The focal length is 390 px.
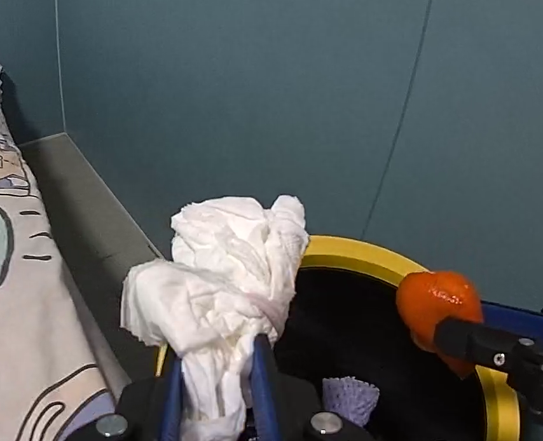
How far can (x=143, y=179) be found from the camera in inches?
39.65

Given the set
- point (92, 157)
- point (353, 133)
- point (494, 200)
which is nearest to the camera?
point (494, 200)

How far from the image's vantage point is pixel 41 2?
1.172 m

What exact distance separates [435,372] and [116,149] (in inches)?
41.98

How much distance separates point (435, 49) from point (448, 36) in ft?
0.068

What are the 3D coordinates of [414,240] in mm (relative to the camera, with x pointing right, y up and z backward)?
(169, -21, -436)

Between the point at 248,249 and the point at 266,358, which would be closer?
the point at 266,358

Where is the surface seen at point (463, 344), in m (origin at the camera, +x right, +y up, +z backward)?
(0.087, -0.052, -0.153)

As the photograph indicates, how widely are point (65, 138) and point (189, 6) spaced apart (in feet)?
3.878

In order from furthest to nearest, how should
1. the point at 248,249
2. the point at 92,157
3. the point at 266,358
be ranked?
the point at 92,157 > the point at 248,249 > the point at 266,358

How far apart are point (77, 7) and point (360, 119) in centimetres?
113.0

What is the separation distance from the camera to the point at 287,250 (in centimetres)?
13.9

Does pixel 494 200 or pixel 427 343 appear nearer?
pixel 427 343

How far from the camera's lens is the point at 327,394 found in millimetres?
388

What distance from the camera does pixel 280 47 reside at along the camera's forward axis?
0.500 metres

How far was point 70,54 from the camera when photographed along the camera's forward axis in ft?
4.049

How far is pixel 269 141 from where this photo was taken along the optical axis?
0.583m

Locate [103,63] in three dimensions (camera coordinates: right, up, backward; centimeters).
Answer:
(-46.9, 47.1, -99.8)

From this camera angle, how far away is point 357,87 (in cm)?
43.3

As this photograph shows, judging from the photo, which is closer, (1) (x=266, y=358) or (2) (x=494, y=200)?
(1) (x=266, y=358)

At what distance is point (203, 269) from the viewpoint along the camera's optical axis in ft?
0.431

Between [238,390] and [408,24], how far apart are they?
1.273 feet

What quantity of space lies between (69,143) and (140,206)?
700 millimetres
